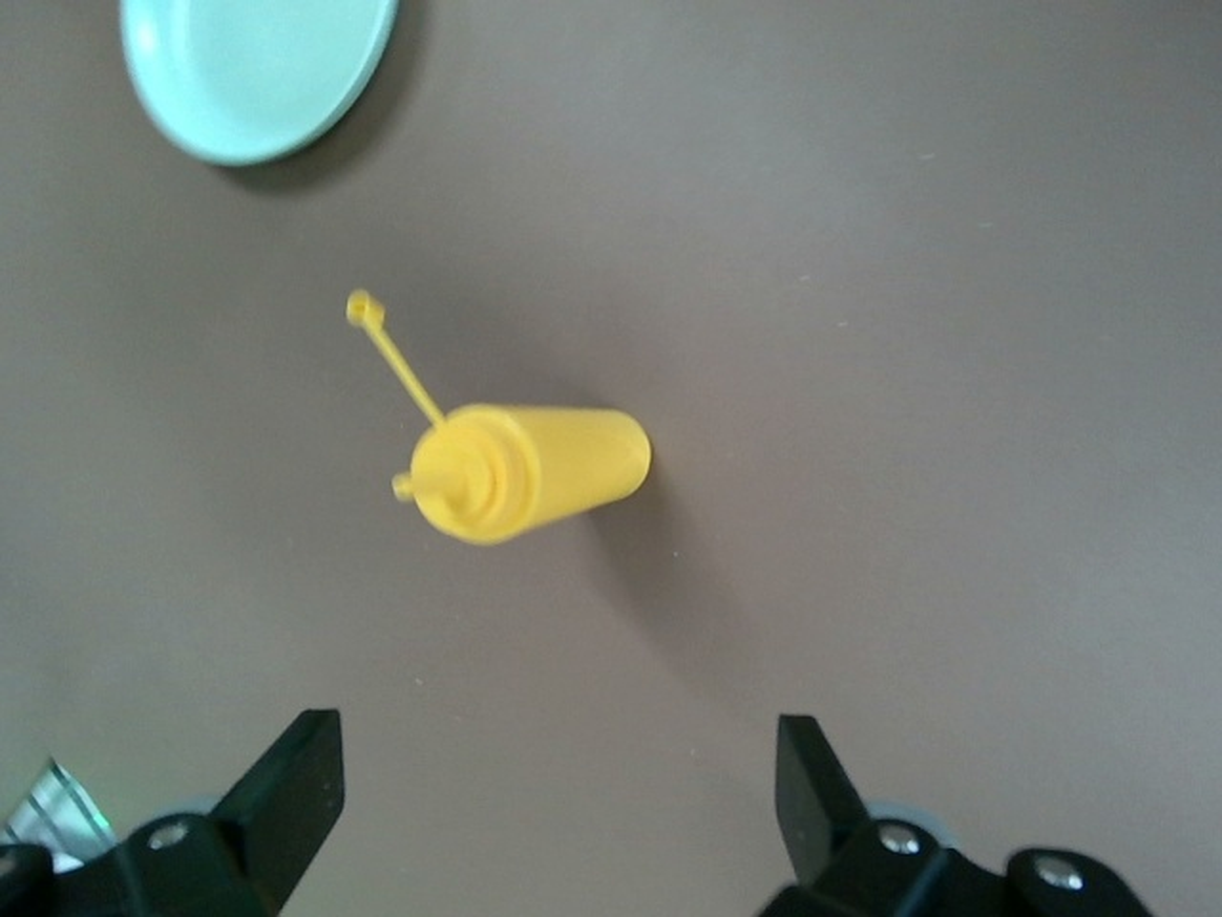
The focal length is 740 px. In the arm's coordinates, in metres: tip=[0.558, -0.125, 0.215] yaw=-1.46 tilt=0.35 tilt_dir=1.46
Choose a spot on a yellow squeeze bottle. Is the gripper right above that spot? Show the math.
Yellow squeeze bottle: pixel (499, 472)
Going straight down, the gripper lands at: (735, 564)
Offset right in the image ~ -0.051 m
Offset up in the image ~ 0.054 m
Image right, in the arm's axes = (cos(yaw), sin(yaw)) = (cos(-1.46), sin(-1.46)) = (0.111, -0.994)
Image up, in the arm's axes = (-sin(yaw), cos(yaw)) = (0.994, 0.111)
Move = offset right * image right + offset up * image up = -0.051 * (0.111, -0.994) + 0.054 * (0.994, 0.111) = (0.048, 0.057) m
Target = tip + move = (0.558, -0.125) + (0.048, 0.057) = (0.606, -0.068) m
Distance to move = sqrt(0.048**2 + 0.057**2) = 0.075 m
Lined up (within 0.02 m)? 0.075 >= 0.02, so no
